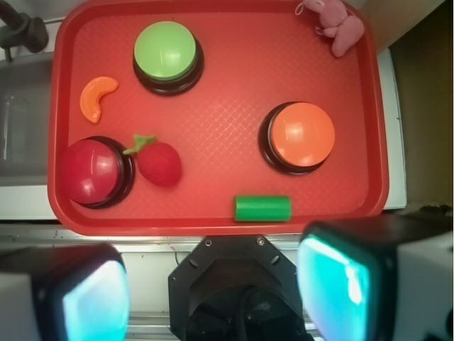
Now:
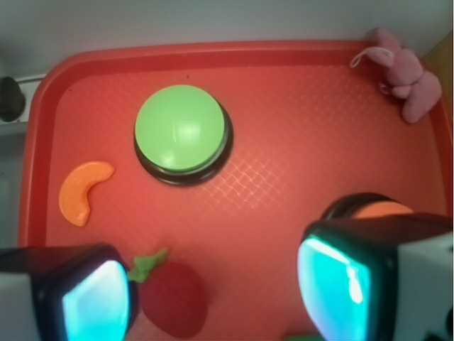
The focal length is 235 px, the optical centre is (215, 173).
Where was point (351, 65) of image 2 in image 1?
[296, 13]
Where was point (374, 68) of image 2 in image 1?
[313, 15]
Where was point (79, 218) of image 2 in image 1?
[94, 117]
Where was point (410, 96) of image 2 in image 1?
[336, 35]
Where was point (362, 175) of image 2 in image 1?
[296, 92]
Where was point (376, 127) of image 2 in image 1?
[310, 59]
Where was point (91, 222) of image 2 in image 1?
[102, 120]
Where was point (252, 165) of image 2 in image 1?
[217, 82]
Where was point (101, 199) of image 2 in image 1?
[109, 104]
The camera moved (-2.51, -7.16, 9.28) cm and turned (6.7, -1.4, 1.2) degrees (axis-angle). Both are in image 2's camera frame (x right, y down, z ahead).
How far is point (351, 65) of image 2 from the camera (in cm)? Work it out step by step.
In image 1: (296, 13)
Lens distortion: too large to triangulate
Depth: about 22.4 cm
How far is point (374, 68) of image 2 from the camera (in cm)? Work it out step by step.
In image 1: (313, 15)
Lens distortion: too large to triangulate
Depth: about 22.4 cm
